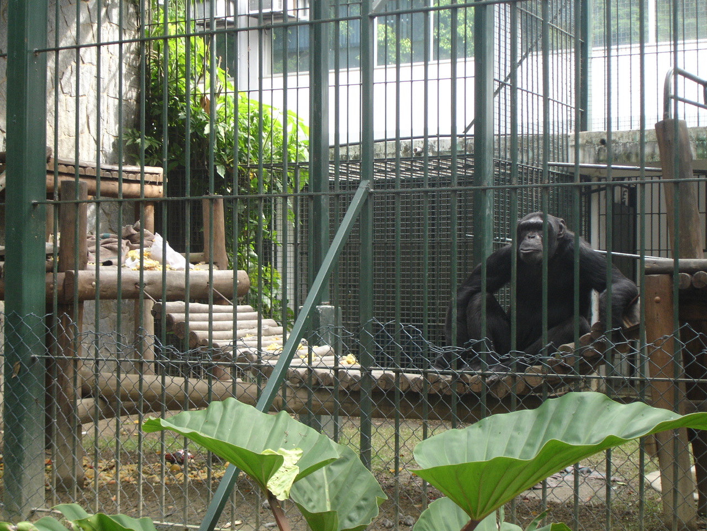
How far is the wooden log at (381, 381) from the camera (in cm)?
356.1
